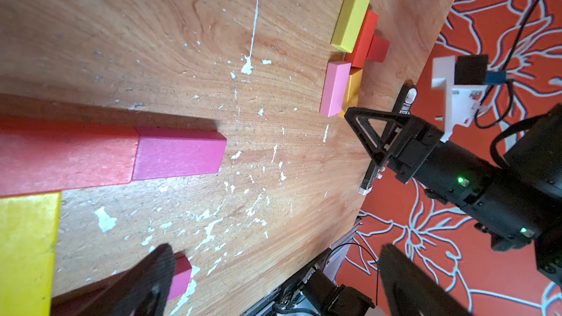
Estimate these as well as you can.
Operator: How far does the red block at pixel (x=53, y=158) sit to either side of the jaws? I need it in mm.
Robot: left: 102
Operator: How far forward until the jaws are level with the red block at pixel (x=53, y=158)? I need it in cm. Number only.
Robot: 1.9
